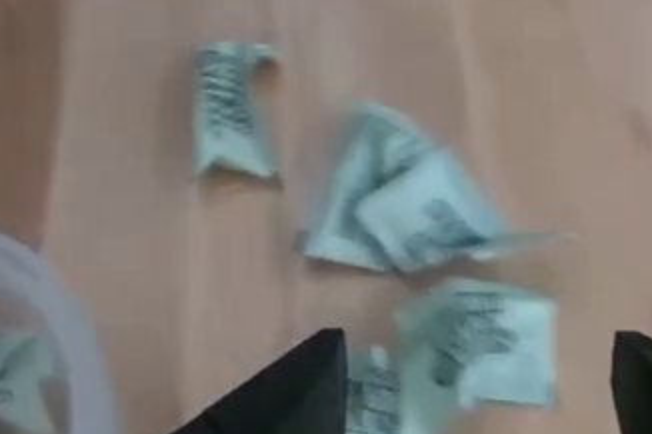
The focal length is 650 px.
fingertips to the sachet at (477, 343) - 7 cm.
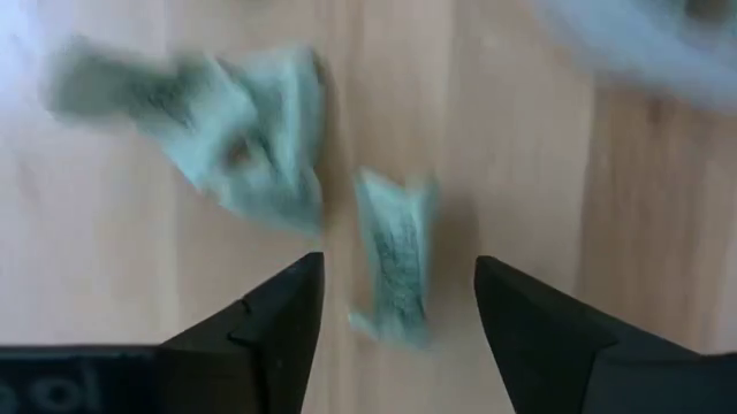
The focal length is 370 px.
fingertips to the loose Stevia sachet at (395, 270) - 1 cm.
